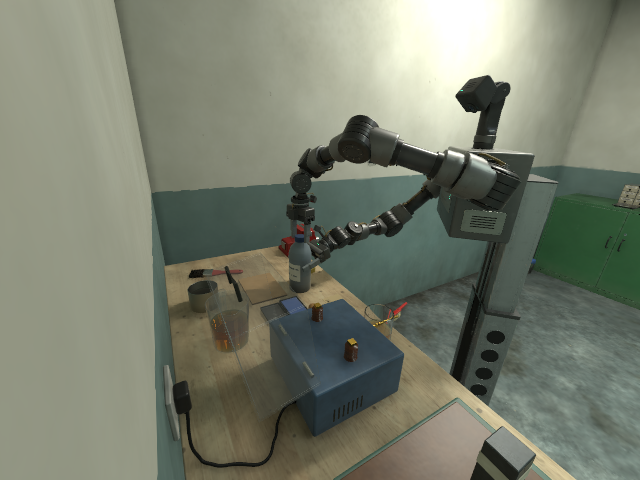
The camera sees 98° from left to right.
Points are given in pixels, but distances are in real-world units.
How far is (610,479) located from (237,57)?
8.917ft

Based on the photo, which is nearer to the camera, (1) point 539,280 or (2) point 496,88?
(2) point 496,88

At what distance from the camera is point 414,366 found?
0.775 meters

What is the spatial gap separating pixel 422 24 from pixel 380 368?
215.3cm

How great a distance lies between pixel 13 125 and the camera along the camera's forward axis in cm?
10.7

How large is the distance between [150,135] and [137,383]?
4.512 ft

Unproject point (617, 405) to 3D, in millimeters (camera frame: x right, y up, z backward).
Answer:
(1815, -1010, -1694)

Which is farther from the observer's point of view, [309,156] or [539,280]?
[539,280]

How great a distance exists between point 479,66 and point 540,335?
222.5 cm

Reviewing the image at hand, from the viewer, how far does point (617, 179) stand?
303.6cm

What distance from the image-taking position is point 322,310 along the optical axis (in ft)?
2.449

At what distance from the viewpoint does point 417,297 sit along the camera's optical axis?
9.010 feet

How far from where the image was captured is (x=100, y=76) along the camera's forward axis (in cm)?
36.2

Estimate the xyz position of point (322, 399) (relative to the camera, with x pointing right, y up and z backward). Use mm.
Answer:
(5, -314, -546)

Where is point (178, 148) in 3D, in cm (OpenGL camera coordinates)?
(-70.1, 45.3, -137.6)

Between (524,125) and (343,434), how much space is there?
3.340 meters

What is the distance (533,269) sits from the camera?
3.393 metres

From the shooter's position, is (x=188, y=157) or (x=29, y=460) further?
(x=188, y=157)

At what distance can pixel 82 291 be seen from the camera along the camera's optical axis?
0.494ft

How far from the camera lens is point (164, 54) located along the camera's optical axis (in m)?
1.231

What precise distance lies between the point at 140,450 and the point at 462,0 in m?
2.727

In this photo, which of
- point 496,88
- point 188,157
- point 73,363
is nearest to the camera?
point 73,363

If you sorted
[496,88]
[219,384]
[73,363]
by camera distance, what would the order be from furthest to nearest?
[496,88] → [219,384] → [73,363]
